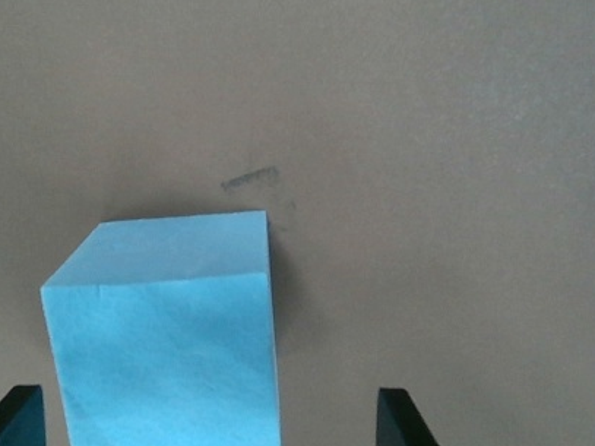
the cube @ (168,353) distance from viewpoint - 14cm
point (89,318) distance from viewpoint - 14cm
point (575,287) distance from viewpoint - 21cm
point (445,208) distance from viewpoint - 20cm
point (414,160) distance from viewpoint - 20cm
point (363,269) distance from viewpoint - 21cm
